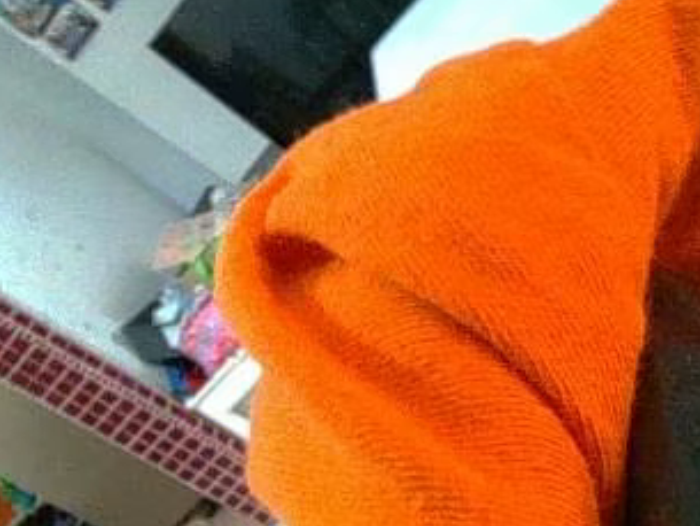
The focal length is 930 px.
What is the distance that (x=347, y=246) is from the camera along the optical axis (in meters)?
0.069

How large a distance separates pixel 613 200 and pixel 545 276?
0.039ft

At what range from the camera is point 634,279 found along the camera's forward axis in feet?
0.230

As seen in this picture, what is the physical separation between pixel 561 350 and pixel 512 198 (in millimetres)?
12

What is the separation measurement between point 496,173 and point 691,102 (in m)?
0.031

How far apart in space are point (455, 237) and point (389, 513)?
0.063 ft

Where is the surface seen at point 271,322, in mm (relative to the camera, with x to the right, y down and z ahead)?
(-6, 5, 73)

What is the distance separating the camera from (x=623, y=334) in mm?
66

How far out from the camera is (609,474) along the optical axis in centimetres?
6.2

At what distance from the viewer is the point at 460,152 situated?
6.9cm

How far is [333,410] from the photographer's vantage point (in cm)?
6.4

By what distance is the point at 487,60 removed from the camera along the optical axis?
0.081 metres

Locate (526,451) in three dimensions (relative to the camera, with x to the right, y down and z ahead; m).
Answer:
(0.011, 0.012, 0.059)

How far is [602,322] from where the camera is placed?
0.066 metres

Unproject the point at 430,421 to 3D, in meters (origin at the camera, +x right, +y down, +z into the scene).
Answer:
(0.005, 0.010, 0.061)

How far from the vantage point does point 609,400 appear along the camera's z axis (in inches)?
2.50

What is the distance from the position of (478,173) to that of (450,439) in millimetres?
20
